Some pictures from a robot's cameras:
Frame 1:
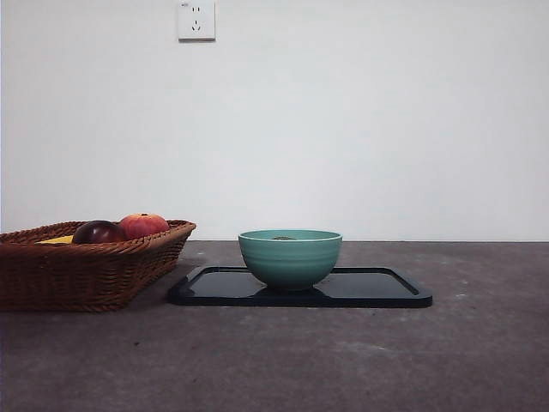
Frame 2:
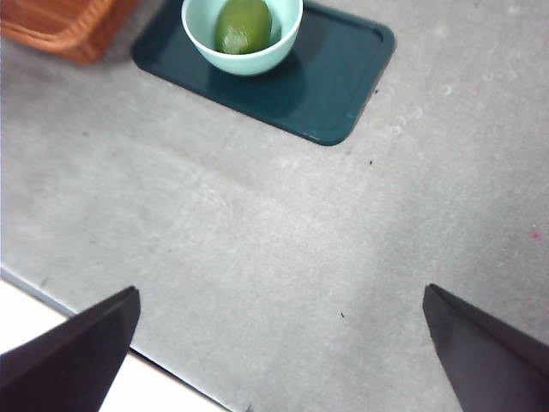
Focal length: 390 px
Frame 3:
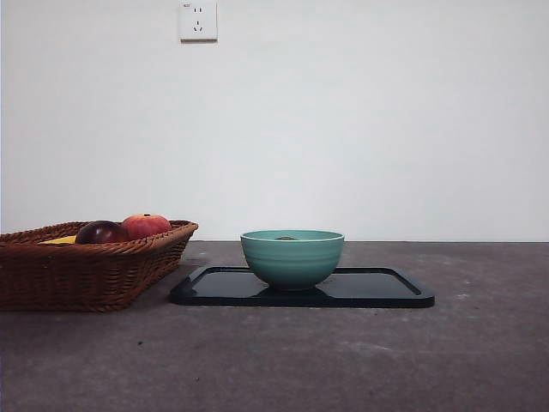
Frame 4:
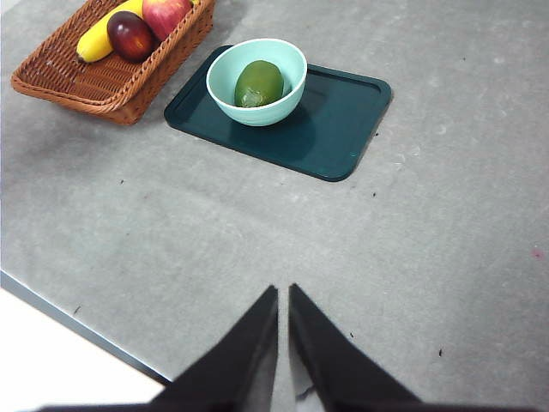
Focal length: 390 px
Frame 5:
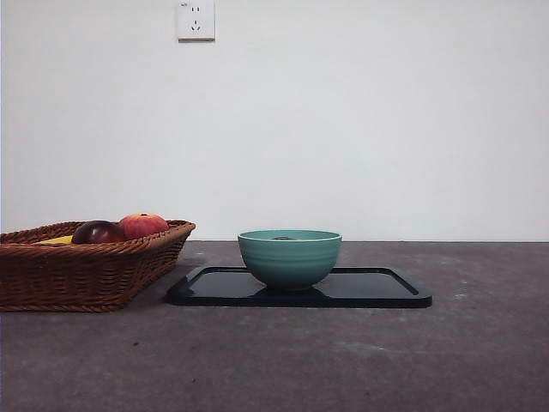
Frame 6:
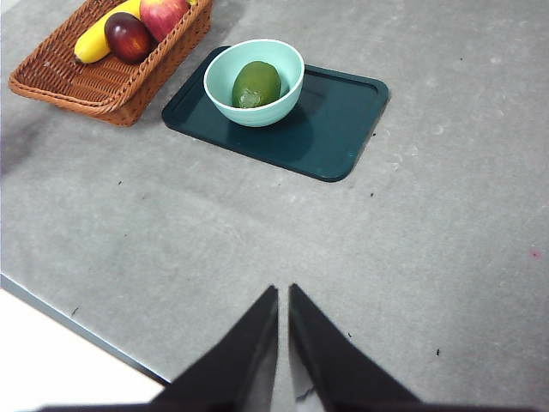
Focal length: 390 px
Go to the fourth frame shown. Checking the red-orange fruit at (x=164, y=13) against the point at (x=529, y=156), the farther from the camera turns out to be the red-orange fruit at (x=164, y=13).
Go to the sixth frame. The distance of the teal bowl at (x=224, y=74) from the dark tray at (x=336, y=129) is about 15.5 cm.
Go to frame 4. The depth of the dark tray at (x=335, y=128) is 47.3 cm.
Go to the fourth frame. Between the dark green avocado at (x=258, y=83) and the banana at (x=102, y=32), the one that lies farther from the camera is the banana.
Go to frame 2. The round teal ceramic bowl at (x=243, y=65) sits 38.1 cm from the camera.
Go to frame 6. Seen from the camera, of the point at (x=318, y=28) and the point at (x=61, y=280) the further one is the point at (x=318, y=28).
